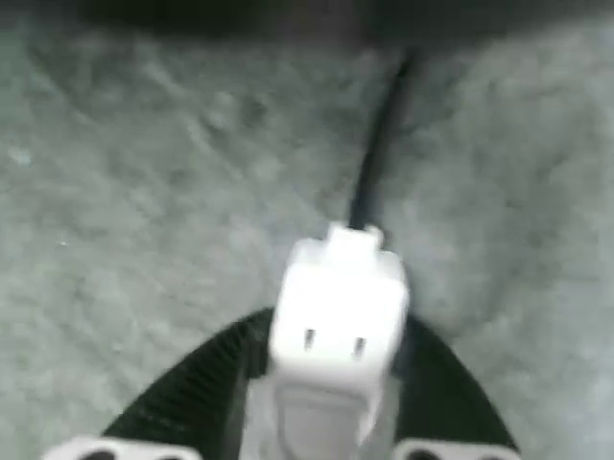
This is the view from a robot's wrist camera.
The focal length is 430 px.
depth of the white outlet socket @ (338, 321): 11 centimetres
the surface at (93, 264) or the surface at (33, 368) in front: the surface at (93, 264)
farther from lens, the surface at (563, 170) or the surface at (150, 287): the surface at (150, 287)
more distant: the surface at (117, 186) or the surface at (259, 414): the surface at (259, 414)
depth of the surface at (515, 89): 9 centimetres
measured distance the white outlet socket @ (338, 321) to the surface at (150, 287): 5 centimetres
d(the surface at (117, 186), the surface at (515, 89)): 9 centimetres
